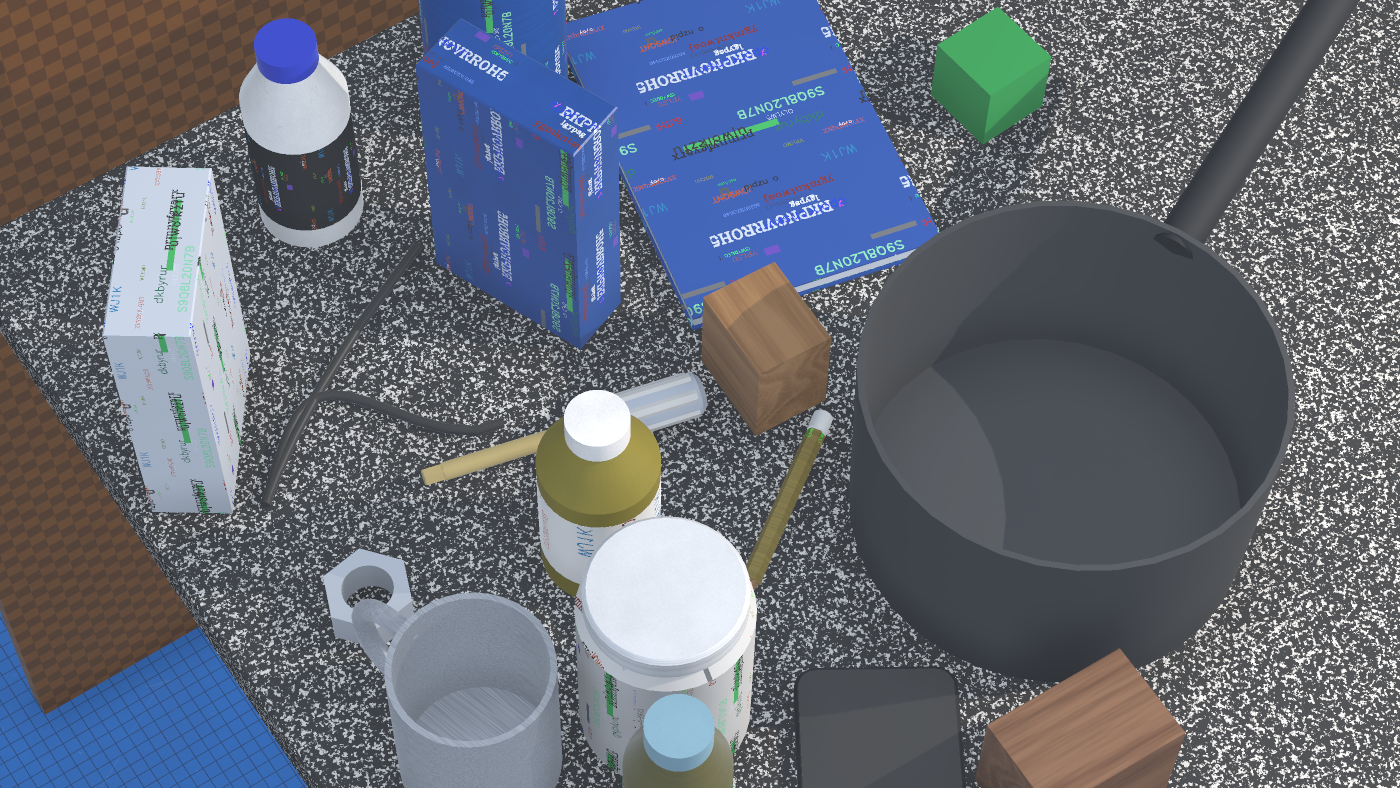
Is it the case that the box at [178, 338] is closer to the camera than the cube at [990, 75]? Yes.
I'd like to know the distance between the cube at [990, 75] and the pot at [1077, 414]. Approximately 0.19 m.
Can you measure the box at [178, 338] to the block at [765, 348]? Approximately 0.29 m.
